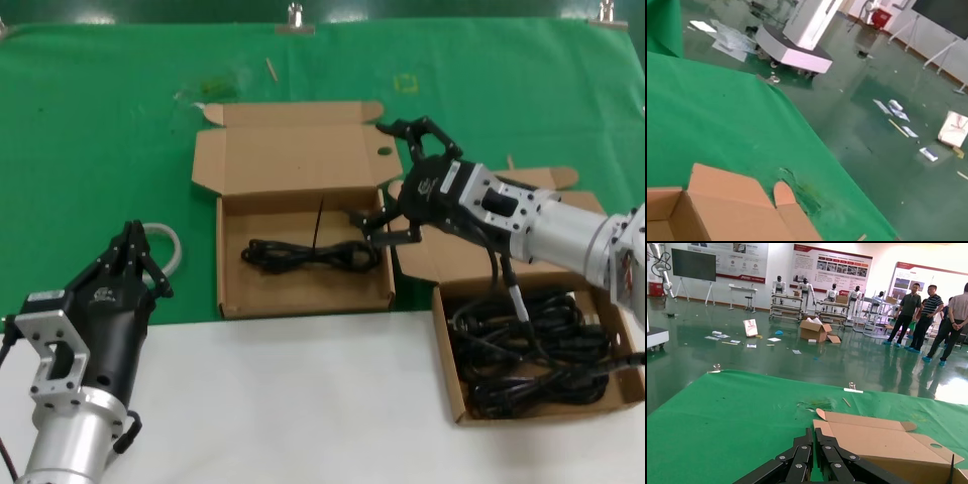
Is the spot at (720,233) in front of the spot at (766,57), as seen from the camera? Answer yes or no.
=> yes
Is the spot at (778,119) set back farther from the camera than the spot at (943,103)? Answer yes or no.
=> no
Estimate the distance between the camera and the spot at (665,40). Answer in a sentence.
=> It's about 1.31 m away.
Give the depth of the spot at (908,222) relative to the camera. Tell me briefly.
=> About 2.31 m from the camera.
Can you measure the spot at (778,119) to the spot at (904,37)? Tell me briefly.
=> Just about 6.72 m.
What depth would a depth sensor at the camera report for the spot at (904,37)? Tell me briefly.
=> Estimated at 7.03 m.
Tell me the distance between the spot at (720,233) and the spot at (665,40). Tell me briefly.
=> Roughly 1.11 m in a straight line.
